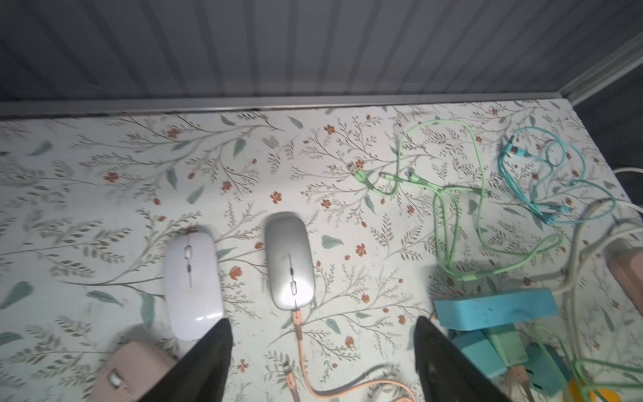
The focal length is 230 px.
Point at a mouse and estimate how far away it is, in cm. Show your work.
Location: (289, 256)
Edges: (266, 264), (312, 258)
Span in the image = sqrt((312 - 266)**2 + (264 - 258)**2) = 46 px
Actual span ~ 5.6 cm
Depth = focal length * actual span / span in the image = 230 * 5.6 / 46 = 28.0 cm
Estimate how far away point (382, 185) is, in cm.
36.7
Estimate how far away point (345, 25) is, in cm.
32.1
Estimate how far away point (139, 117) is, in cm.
32.8
